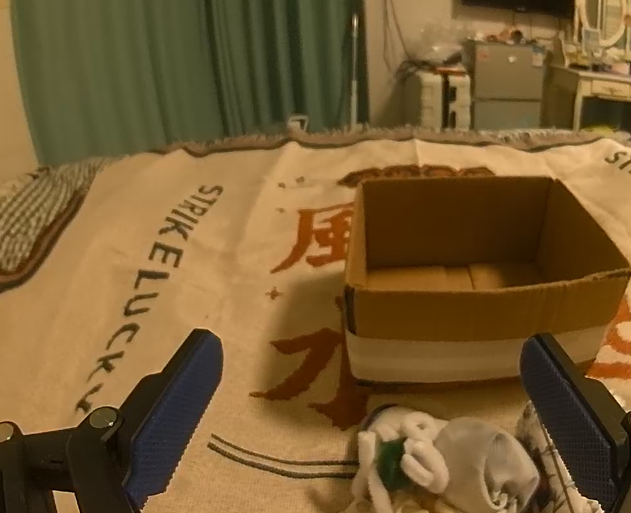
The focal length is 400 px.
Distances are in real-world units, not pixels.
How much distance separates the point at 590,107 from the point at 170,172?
2.25 metres

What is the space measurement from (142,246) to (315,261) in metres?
0.22

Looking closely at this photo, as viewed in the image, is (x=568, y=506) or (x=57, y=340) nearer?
(x=568, y=506)

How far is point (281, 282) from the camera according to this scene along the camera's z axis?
1.473 feet

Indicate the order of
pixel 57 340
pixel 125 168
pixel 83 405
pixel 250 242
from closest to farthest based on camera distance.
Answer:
1. pixel 83 405
2. pixel 57 340
3. pixel 250 242
4. pixel 125 168

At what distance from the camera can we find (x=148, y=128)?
1484mm

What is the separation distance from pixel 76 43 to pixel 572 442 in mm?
1395

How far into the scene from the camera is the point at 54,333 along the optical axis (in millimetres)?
362

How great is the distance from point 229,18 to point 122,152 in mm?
1201

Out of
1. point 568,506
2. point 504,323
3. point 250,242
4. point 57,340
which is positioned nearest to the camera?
point 568,506

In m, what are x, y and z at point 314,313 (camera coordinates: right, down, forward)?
(-0.002, 0.058, 0.409)

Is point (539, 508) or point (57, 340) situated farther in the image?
point (57, 340)

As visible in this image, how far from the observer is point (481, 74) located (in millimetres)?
1692

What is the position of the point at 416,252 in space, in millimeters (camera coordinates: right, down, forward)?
(111, -4, 432)

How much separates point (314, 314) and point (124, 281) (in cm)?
22.6

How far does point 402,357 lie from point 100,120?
130.7cm

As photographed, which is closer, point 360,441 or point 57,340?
point 360,441

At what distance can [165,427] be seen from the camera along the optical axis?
0.08 metres

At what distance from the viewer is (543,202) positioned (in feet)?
1.25

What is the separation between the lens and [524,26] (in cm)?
179.6

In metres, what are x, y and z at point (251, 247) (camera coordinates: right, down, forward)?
(-0.080, -0.011, 0.500)

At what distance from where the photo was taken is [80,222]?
605mm

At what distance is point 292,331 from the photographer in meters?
0.39
